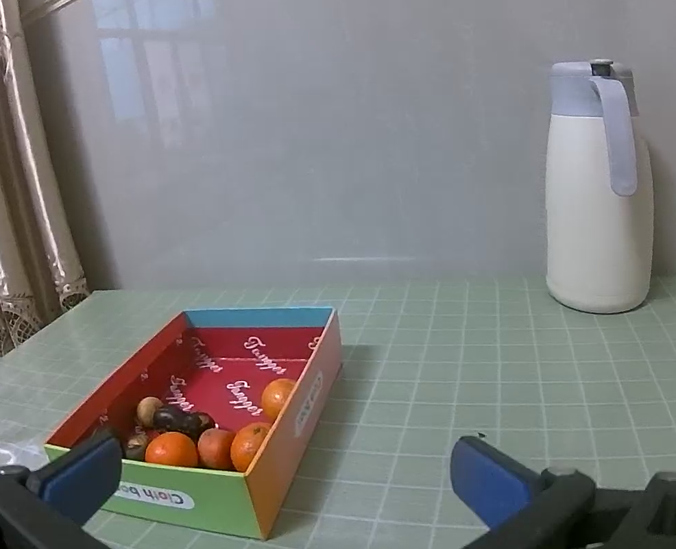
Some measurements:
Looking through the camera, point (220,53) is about 672 mm away.
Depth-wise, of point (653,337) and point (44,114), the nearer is point (653,337).
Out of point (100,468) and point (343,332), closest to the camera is point (100,468).
